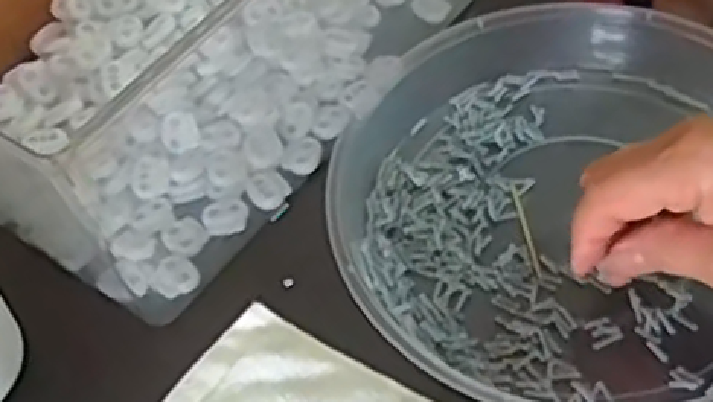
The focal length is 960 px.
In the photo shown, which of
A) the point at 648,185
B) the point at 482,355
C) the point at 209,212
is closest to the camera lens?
the point at 648,185

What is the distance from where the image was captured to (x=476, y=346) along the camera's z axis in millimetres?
418

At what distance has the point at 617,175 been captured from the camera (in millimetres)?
362

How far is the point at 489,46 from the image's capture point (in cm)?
51.3

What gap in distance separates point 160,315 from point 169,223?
0.050 m

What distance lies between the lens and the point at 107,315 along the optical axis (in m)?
0.452

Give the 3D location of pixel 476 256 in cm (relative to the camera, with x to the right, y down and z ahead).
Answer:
(5.6, 2.6, 44.9)

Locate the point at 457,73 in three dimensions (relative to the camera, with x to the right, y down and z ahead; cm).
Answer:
(5.5, -6.9, 51.3)

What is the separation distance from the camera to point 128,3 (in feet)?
1.748

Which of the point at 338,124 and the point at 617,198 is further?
the point at 338,124

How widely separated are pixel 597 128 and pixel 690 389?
0.153 meters

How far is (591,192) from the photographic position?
1.215 ft

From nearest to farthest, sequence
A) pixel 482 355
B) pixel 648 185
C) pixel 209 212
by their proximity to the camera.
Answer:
pixel 648 185, pixel 482 355, pixel 209 212

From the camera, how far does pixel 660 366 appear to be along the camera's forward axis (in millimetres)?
405

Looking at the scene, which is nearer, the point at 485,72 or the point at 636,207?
the point at 636,207

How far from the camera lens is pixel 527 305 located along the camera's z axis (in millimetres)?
430

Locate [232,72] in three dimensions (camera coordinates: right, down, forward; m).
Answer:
(-0.066, -0.069, 0.517)

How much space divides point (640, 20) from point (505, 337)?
190 millimetres

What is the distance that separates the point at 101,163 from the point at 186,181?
0.148 feet

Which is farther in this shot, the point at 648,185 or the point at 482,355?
the point at 482,355

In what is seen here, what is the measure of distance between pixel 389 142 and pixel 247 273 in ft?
0.323

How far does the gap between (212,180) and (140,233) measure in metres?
0.043

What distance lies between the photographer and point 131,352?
1.464 feet
